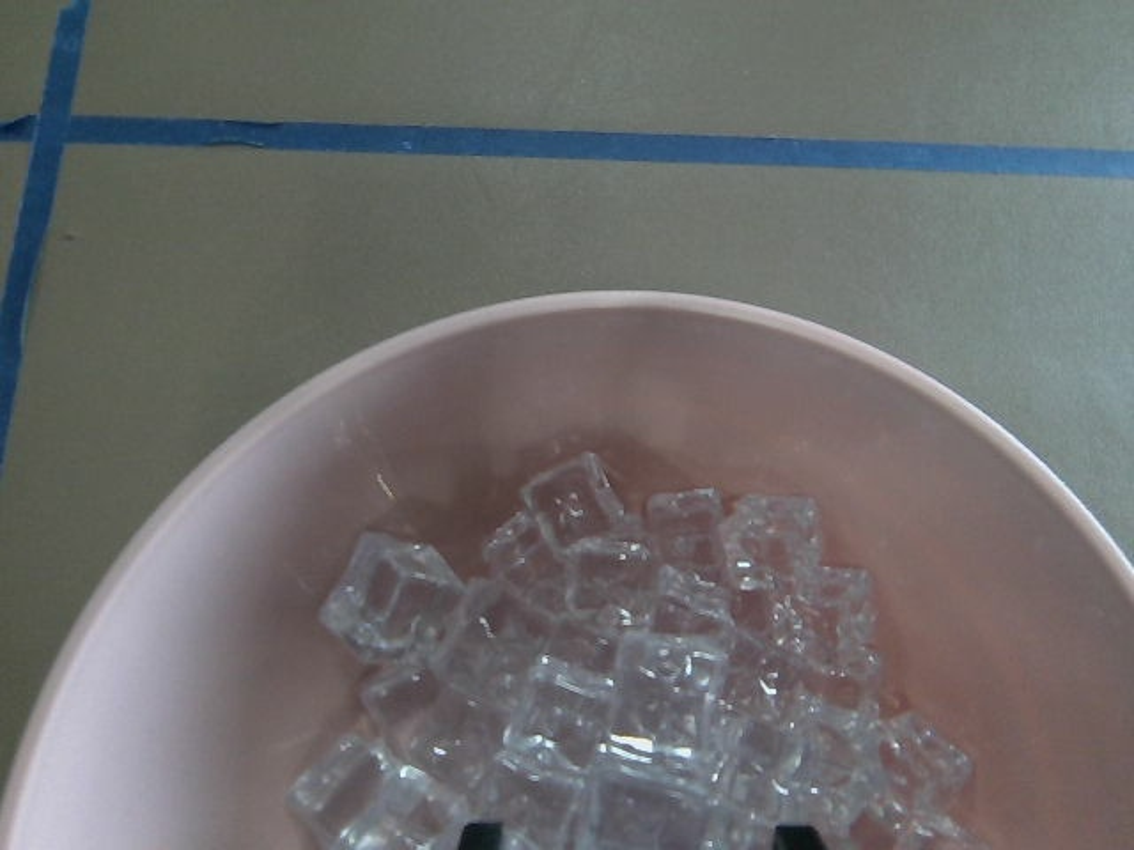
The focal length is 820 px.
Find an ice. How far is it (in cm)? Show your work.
Pixel: (392, 602)
Endpoints: (360, 659), (423, 544)
Apparent size = √((423 - 360)² + (659 - 544)²) = 131 px
True size ≈ 3.1 cm
Distance = focal length × true size / apparent size = 820 × 3.1 / 131 = 19.4 cm
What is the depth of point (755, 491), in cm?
20.3
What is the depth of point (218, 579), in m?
0.156
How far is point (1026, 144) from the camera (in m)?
0.277
